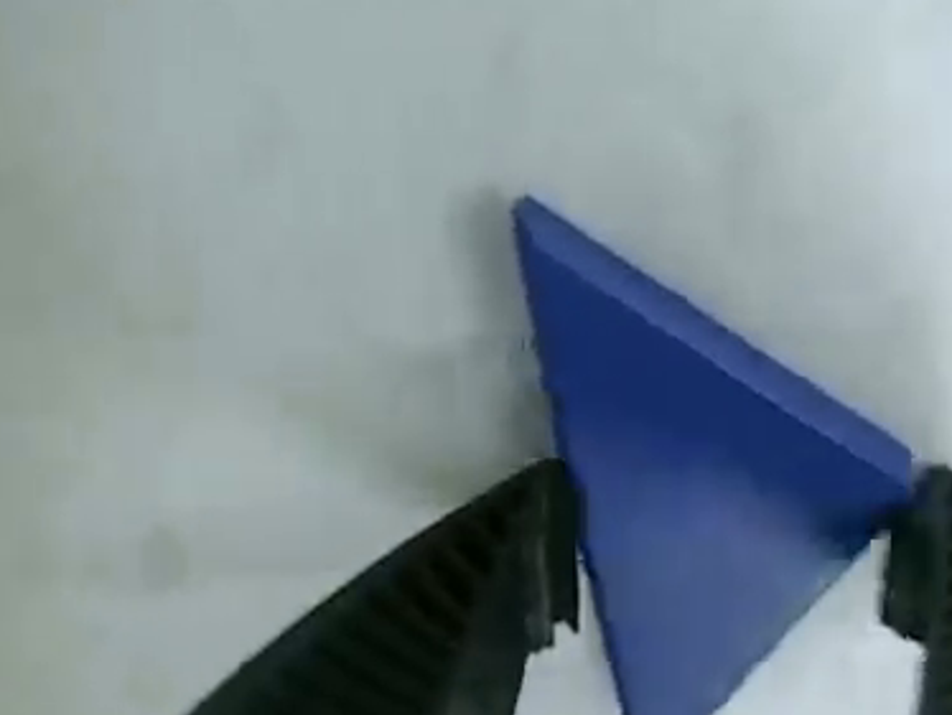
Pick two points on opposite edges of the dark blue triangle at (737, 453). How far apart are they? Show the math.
True size ≈ 3.0 cm
Endpoints: (578, 492), (870, 422)
Size in pixels = sqrt((870 - 578)^2 + (492 - 422)^2) = 300 px
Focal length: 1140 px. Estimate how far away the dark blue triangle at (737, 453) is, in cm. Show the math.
Distance from the camera = focal length * true size / size in pixels = 1140 * 3.0 / 300 = 11.4 cm
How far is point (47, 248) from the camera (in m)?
0.110
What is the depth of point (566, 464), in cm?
11.6
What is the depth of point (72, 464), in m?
0.121
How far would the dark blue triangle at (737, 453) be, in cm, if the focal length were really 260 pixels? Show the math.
Distance from the camera = focal length * true size / size in pixels = 260 * 3.0 / 300 = 2.6 cm
